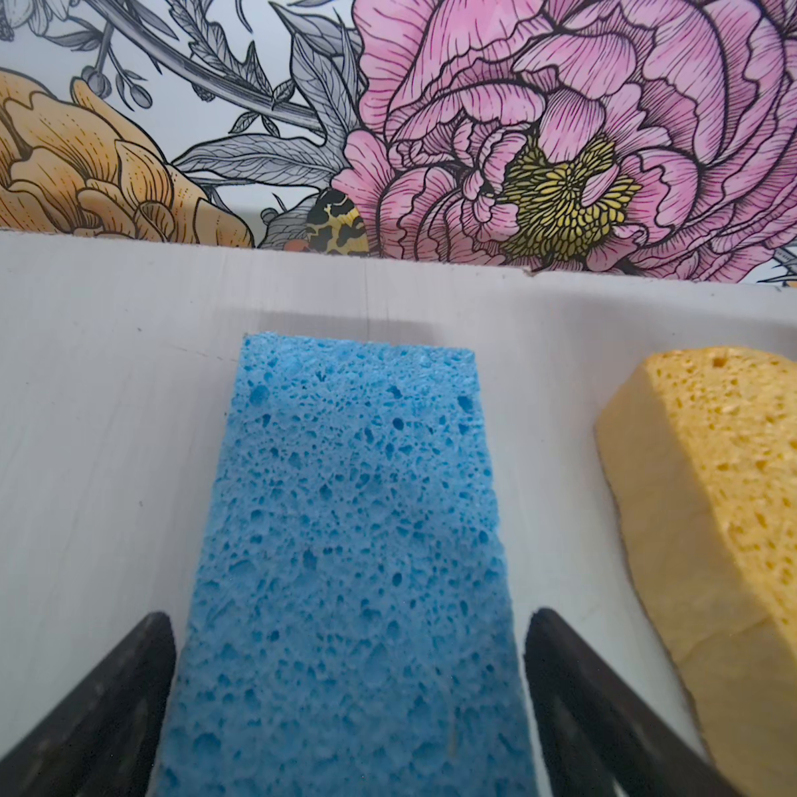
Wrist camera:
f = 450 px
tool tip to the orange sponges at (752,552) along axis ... 0.3 inches.
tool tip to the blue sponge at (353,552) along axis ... 0.7 inches.
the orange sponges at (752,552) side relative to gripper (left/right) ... Right.
